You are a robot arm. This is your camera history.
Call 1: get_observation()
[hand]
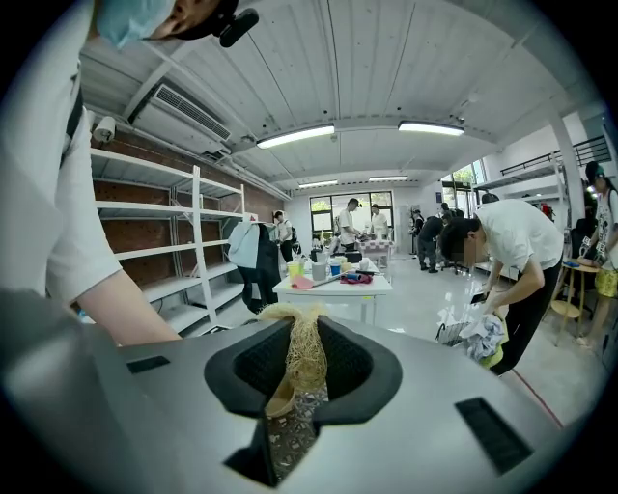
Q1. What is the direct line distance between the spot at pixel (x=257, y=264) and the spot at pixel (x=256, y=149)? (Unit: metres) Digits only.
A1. 2.7

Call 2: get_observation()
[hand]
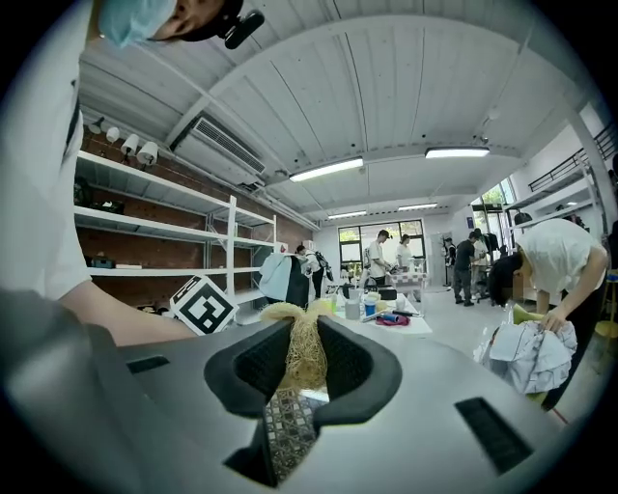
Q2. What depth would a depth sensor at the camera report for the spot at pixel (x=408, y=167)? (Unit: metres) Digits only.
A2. 2.4

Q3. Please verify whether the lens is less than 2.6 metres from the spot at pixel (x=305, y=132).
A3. Yes

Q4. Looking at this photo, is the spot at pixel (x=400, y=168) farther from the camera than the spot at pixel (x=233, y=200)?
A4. Yes

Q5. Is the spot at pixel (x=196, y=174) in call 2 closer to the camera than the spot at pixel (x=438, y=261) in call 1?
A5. Yes

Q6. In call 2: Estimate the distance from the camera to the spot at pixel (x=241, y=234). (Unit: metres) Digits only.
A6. 2.7

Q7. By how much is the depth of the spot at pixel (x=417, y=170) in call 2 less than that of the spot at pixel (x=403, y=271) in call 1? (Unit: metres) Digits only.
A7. 0.5

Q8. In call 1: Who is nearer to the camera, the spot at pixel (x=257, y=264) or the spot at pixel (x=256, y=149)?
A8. spot at pixel (x=257, y=264)

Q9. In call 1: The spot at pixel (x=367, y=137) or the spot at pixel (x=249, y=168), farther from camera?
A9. spot at pixel (x=249, y=168)

